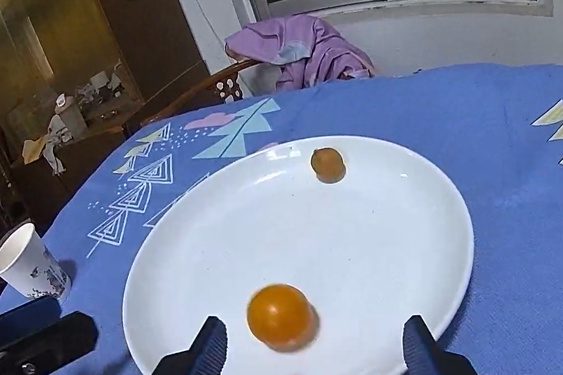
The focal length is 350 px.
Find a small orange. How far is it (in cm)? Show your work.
Location: (281, 313)
Edge pixels: (262, 288), (298, 347)
Size in the image = sqrt((298 - 262)^2 + (347 - 288)^2) = 69 px
Actual size: about 4.1 cm
Distance = focal length * actual size / size in the image = 350 * 4.1 / 69 = 20.8 cm
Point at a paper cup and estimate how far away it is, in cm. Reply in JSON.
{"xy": [25, 263], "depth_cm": 25.8}
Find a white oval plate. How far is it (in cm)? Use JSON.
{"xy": [378, 248], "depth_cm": 24.7}
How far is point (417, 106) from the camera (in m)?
0.380
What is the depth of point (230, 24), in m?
1.175
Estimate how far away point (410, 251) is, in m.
0.235
